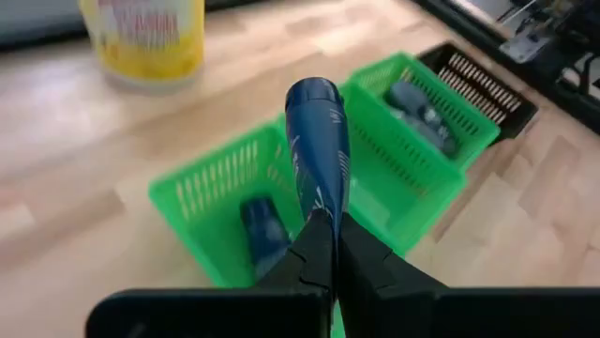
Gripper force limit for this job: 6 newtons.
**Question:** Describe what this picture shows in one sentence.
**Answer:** A black gripper holds a dark blue bottle-like object above green plastic baskets with dark items in them, on a wooden surface with a yellow container and a black basket nearby.

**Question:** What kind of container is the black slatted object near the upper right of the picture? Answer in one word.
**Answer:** Basket

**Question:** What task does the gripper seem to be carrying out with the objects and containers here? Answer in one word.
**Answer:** Sorting

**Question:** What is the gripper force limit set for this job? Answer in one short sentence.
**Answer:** The gripper force limit is 6 newtons.

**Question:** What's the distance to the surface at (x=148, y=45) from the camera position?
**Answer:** 267 millimetres.

